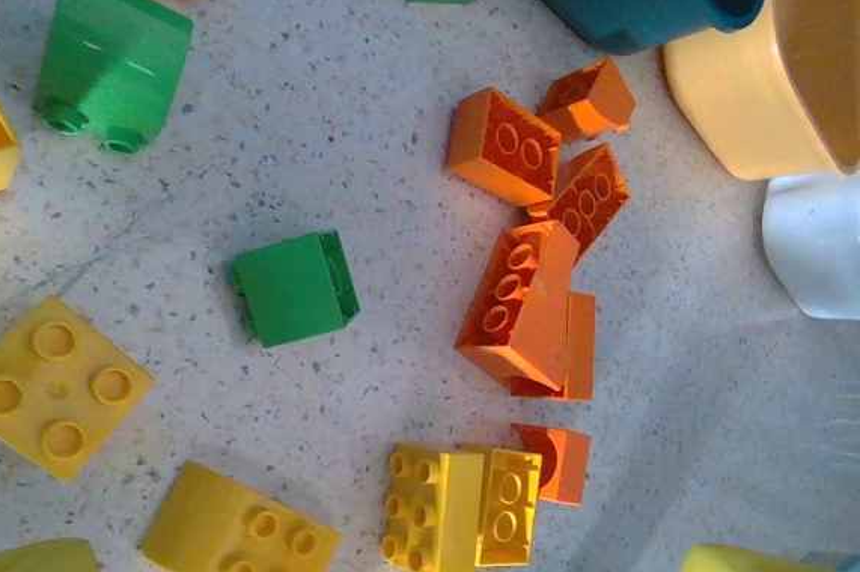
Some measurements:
<question>If a curtain were drawn across the photo starting from the right edge, would the rounded dark teal plastic bin at (616, 24) be hidden before the centre is?</question>
<answer>yes</answer>
<question>Splitting the photo into two halves along a vertical line through the gripper, is the green brick at (115, 56) found in the right or left part?</question>
<answer>left</answer>
